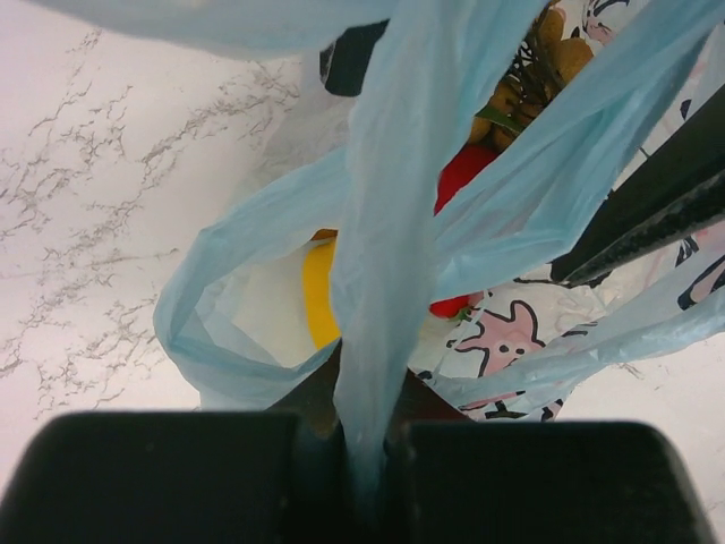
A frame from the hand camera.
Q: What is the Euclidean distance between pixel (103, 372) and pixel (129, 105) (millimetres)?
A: Roughly 223 mm in a straight line.
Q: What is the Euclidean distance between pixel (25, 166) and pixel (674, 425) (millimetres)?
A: Roughly 546 mm in a straight line.
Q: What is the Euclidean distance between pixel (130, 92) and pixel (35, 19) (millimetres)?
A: Roughly 89 mm in a straight line.
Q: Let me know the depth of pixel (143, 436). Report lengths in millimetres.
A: Depth: 33 mm.
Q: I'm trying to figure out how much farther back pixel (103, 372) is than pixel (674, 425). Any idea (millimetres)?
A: The gap is 51 mm.
